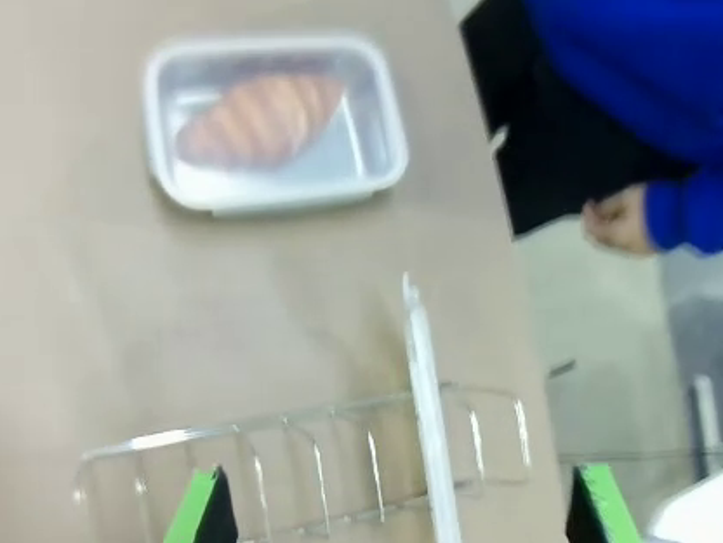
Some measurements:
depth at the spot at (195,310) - 464 millimeters
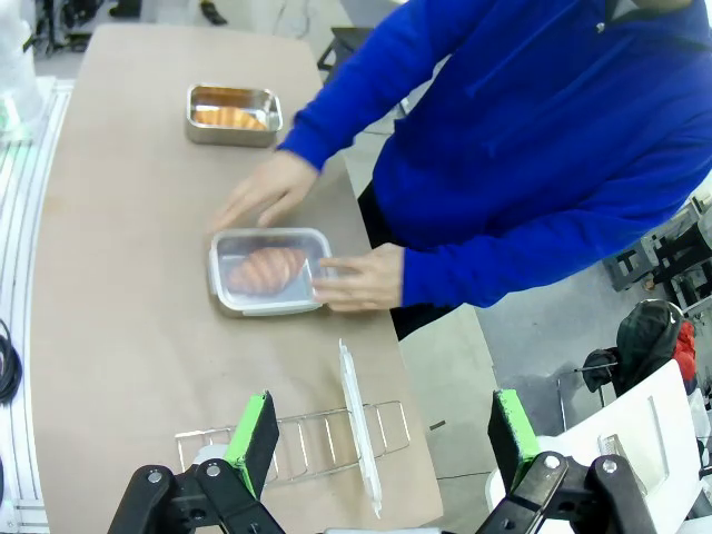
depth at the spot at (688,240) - 2718 millimeters
